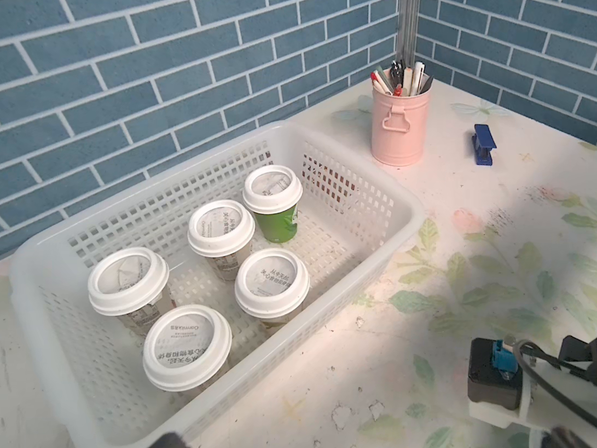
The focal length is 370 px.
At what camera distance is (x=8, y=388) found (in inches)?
17.10

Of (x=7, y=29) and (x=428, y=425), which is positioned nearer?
(x=428, y=425)

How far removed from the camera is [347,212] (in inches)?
18.71

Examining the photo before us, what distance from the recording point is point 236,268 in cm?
45.2

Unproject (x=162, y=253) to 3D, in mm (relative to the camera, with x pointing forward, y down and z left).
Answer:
(495, 34, 162)

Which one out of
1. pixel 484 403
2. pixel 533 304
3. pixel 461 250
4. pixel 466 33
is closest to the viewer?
pixel 484 403

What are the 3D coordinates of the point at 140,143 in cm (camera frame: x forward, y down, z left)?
(62.9, -11.8, 23.7)

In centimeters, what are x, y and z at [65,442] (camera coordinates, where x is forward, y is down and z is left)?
(38.6, 19.0, 21.1)

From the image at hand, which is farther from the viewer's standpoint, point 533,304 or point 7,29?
point 7,29

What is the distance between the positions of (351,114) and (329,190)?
0.910ft

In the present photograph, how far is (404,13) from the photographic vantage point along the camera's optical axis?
83.4 centimetres

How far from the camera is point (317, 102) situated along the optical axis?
2.662 feet

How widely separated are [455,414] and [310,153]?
1.106 ft

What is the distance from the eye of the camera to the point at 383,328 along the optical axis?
40.7 centimetres

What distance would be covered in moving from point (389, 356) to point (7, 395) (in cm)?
39.0

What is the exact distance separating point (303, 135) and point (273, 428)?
0.328 m

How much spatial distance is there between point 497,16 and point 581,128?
0.273m

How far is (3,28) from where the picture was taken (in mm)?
480

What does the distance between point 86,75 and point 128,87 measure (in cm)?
5.1

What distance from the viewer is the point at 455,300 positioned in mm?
414

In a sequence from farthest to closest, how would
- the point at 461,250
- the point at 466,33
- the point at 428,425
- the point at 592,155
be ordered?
the point at 466,33 → the point at 592,155 → the point at 461,250 → the point at 428,425

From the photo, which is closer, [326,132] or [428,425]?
[428,425]

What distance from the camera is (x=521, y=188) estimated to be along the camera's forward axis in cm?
52.4
